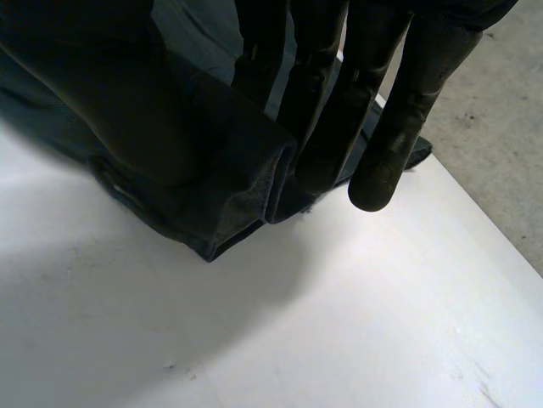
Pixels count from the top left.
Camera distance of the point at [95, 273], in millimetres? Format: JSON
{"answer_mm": 110}
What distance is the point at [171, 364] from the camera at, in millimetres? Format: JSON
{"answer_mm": 106}
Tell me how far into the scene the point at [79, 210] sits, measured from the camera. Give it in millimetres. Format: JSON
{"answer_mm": 119}
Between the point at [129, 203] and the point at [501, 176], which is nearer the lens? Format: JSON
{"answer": "point at [129, 203]"}
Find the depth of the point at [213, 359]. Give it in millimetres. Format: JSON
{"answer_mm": 115}
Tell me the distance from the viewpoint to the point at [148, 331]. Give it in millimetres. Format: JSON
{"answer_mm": 108}
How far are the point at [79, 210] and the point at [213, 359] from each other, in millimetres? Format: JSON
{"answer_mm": 71}
